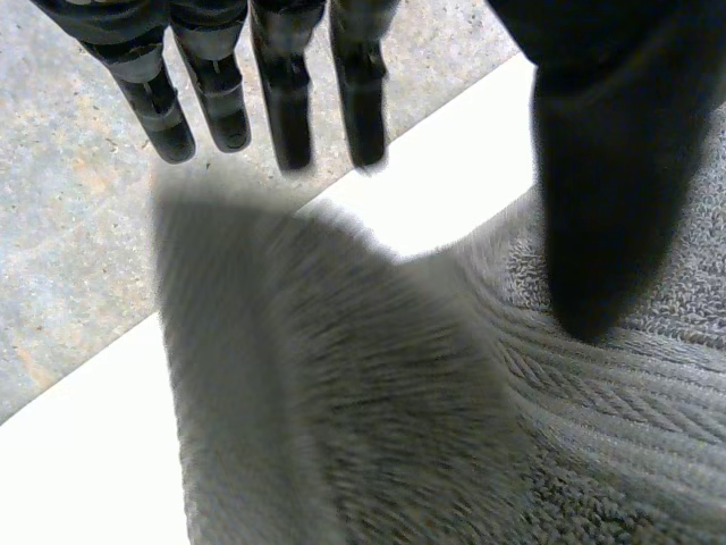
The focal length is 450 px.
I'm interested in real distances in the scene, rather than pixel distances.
how far point (17,359) from point (27,360)
0.9 centimetres
I'd like to know the distance between point (53,358) and point (336,168).
38.2 centimetres
Of the two, point (336,168) and point (53,358), which one is farther back?
Point (336,168)
Can you measure point (132,285) to point (100,253)?
4.6 centimetres
